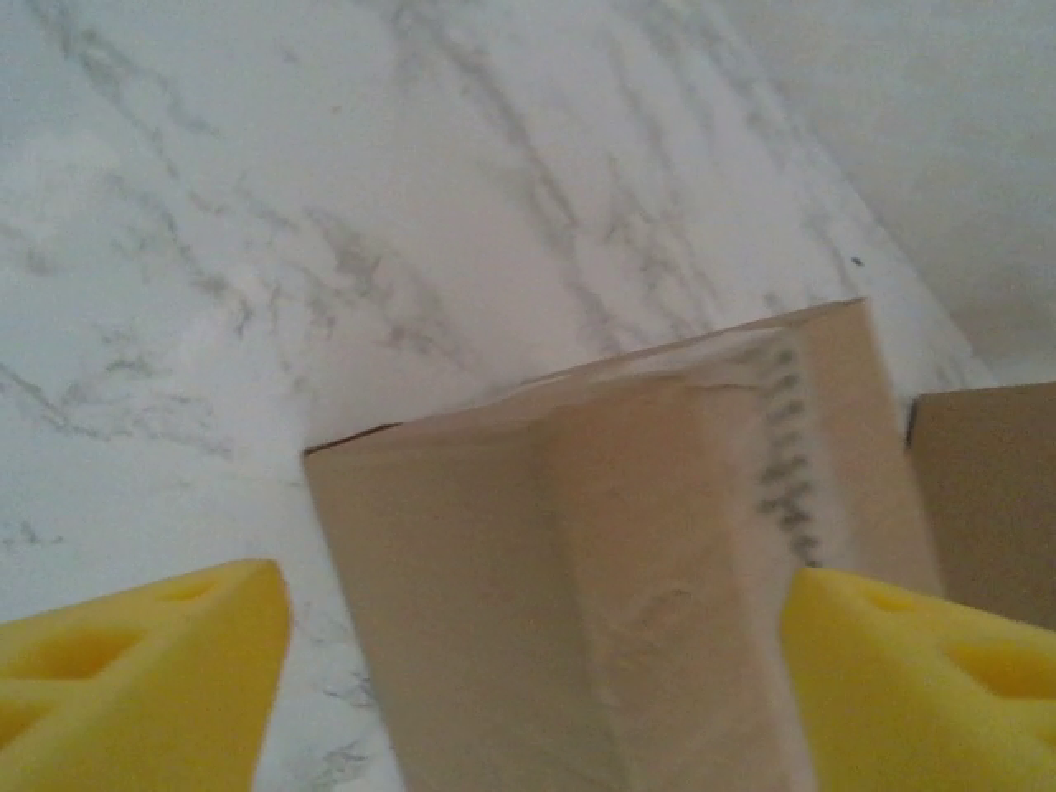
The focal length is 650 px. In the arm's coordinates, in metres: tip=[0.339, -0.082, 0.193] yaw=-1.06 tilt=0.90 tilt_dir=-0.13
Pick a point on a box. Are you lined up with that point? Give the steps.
Box: pixel (566, 556)
Where the gripper would land if lowered vertically: (240, 533)
Gap right in the picture: about 0.023 m
Gap up in the picture: about 0.003 m
Picture right, in the arm's axes = (cos(yaw), sin(yaw)) = (cos(-1.06), sin(-1.06)) = (0.489, -0.872)
Picture up, in the arm's axes = (-sin(yaw), cos(yaw)) = (0.872, 0.489)
Move = gap right * picture right + gap up * picture up = 0.023 * (0.489, -0.872) + 0.003 * (0.872, 0.489) = (0.014, -0.019) m
Target = tip + move = (0.339, -0.082) + (0.014, -0.019) = (0.353, -0.101) m
Distance to move = sqrt(0.014^2 + (-0.019)^2) = 0.024 m
Lined up (within 0.02 m)? 0.024 >= 0.02, so no
